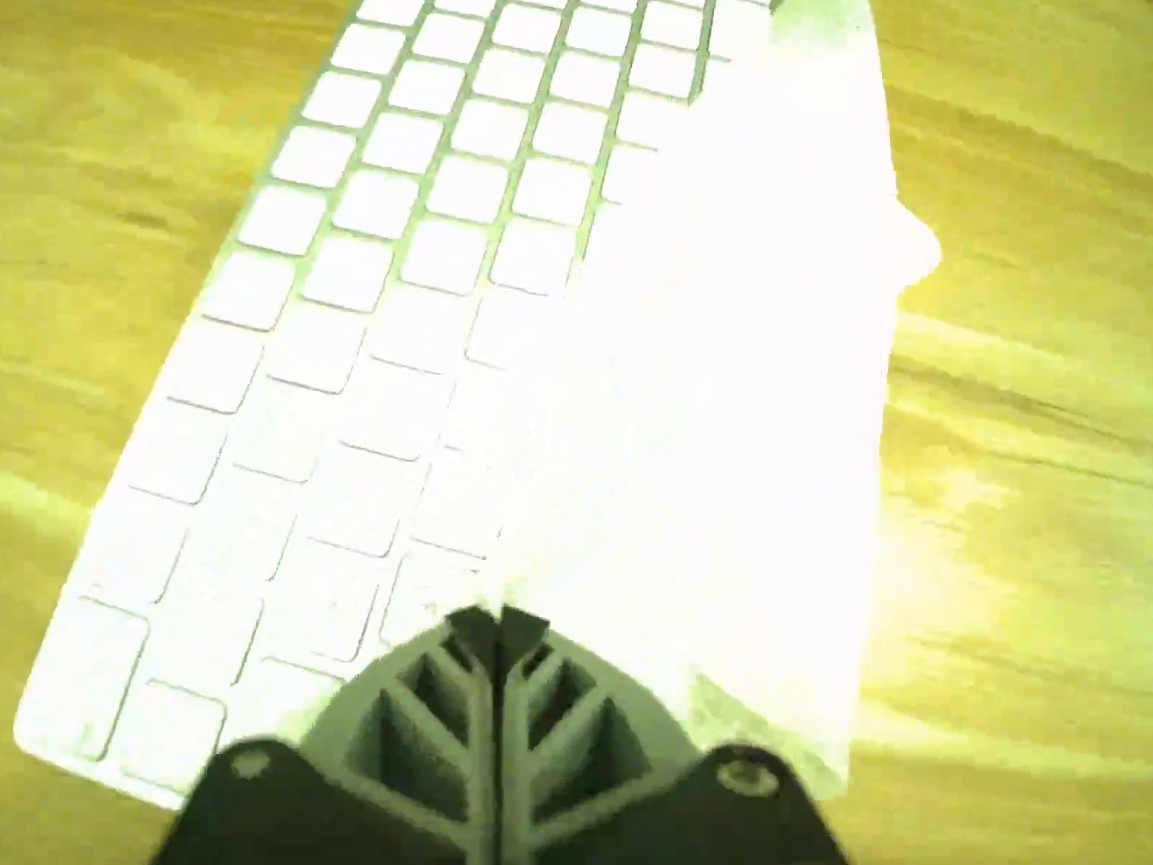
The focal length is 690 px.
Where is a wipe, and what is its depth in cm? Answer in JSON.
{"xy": [685, 437], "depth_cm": 13.7}
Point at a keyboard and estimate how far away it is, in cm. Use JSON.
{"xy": [298, 512], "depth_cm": 13.3}
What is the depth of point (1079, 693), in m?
0.119
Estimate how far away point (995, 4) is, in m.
0.194
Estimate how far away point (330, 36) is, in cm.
18.6
